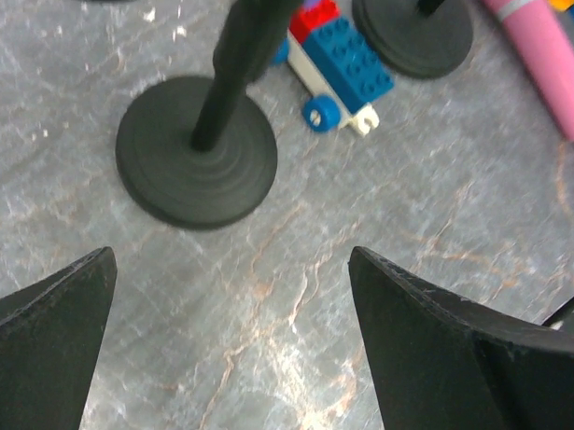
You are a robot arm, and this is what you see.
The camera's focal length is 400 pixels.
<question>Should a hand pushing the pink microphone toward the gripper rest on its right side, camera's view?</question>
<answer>yes</answer>
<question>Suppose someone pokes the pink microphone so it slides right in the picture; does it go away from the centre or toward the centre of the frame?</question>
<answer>away from the centre</answer>
